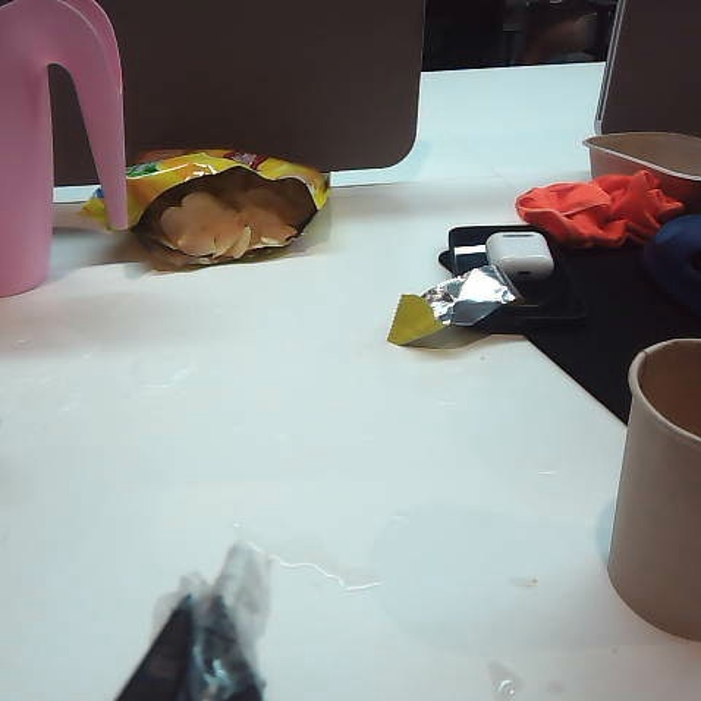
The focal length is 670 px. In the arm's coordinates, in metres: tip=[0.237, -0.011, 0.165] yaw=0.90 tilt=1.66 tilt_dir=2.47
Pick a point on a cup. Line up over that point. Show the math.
Cup: pixel (669, 534)
Spot straight below the gripper: below the image
Error right in the image ≈ 0.142 m
Error up in the image ≈ 0.114 m
Image right, in the arm's axes = (cos(yaw), sin(yaw)) = (cos(0.90), sin(0.90)) = (0.622, 0.783)
Image up, in the arm's axes = (-sin(yaw), cos(yaw)) = (-0.783, 0.622)
Move = error right × image right + error up × image up = 0.142 × (0.622, 0.783) + 0.114 × (-0.783, 0.622) = (-0.001, 0.182) m
Goal = tip + move = (0.237, -0.011) + (-0.001, 0.182) = (0.236, 0.171) m
Distance to move = √((-0.001)² + 0.182²) = 0.182 m
Already lined up (within 0.02 m)? 0.182 ≥ 0.02, so no
